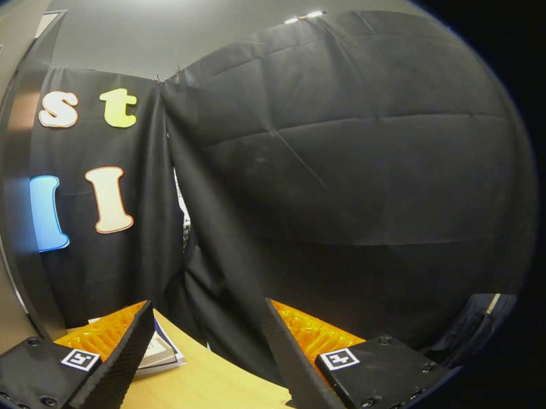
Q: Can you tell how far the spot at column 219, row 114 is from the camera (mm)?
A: 732 mm
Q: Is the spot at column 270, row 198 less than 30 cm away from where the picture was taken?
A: no
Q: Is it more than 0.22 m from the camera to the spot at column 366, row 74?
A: yes
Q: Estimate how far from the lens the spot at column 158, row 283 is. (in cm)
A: 82 cm
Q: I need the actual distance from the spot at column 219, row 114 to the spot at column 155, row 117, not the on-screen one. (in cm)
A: 46 cm
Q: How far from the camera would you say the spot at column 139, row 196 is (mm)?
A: 828 mm
